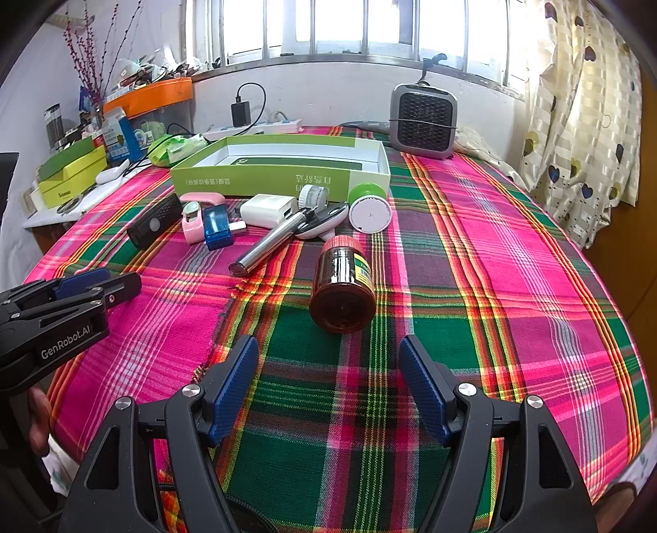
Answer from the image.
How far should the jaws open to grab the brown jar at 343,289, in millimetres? 27
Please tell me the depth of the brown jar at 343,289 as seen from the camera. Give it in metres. 0.108
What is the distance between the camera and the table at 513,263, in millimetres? 173
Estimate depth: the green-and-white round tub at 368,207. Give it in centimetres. 18.3
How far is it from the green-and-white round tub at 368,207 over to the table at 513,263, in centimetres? 13.5
